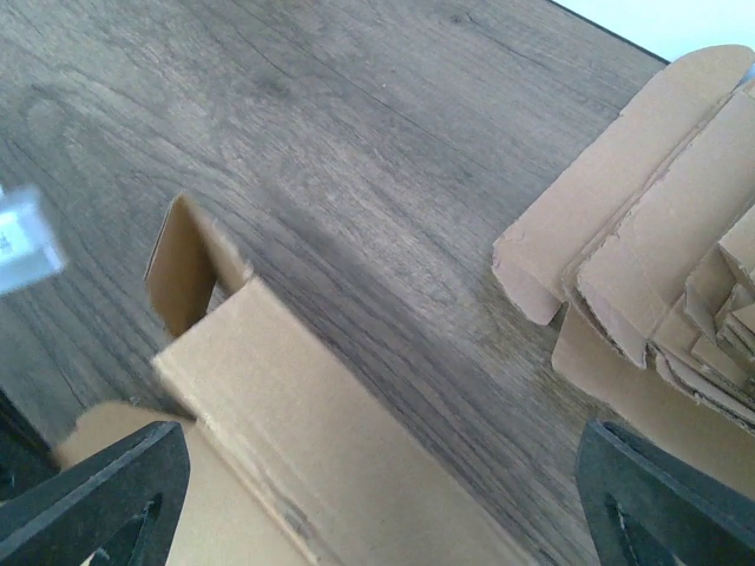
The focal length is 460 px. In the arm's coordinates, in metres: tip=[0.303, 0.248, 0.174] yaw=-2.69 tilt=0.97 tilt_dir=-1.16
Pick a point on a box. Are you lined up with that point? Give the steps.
Box: pixel (308, 474)
Spot straight below the gripper: (370, 486)
Offset right in the picture ≈ -0.021 m
Offset up in the picture ≈ 0.003 m
Picture right, in the arm's axes = (cos(yaw), sin(yaw)) = (cos(-2.69), sin(-2.69)) = (-0.900, -0.436)
Picture up, in the arm's axes = (-sin(yaw), cos(yaw)) = (0.436, -0.900)
Move = offset right · picture right + offset up · picture up = -0.021 · (-0.900, -0.436) + 0.003 · (0.436, -0.900) = (0.020, 0.006) m
Target = tip + move = (0.303, 0.248) + (0.020, 0.006) = (0.323, 0.254) m
Distance to move = √(0.020² + 0.006²) = 0.021 m
Lined up (within 0.02 m)? 0.021 ≥ 0.02, so no
